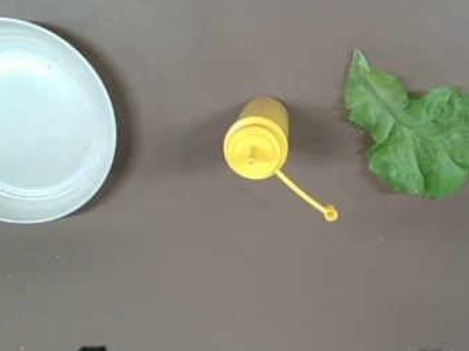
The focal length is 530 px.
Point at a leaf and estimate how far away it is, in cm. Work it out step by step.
Location: (428, 137)
Edges: (387, 180), (421, 95)
Span in pixels = √((421 - 387)² + (180 - 95)²) = 92 px
Real span ≈ 8.8 cm
Depth = focal length × real span / span in pixels = 530 × 8.8 / 92 = 50.7 cm
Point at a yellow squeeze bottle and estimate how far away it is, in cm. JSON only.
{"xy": [255, 141], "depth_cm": 37.9}
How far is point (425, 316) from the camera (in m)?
0.587
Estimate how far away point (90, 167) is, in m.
0.521
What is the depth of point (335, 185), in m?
0.545
